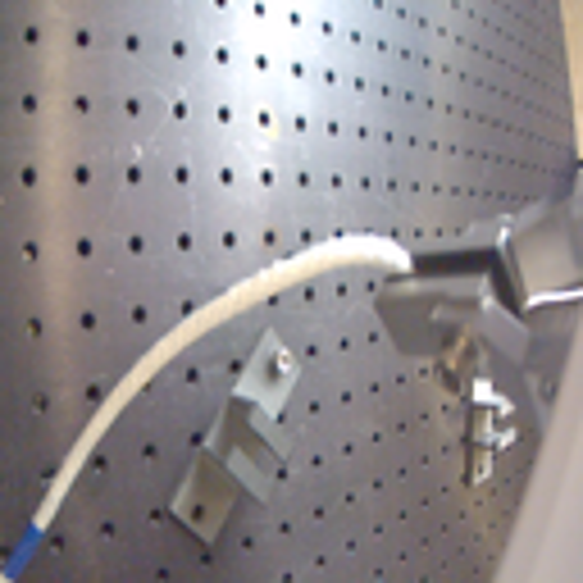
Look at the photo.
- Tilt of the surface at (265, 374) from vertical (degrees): 89°
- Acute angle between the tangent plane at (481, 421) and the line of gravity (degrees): 86°
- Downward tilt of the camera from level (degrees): 54°
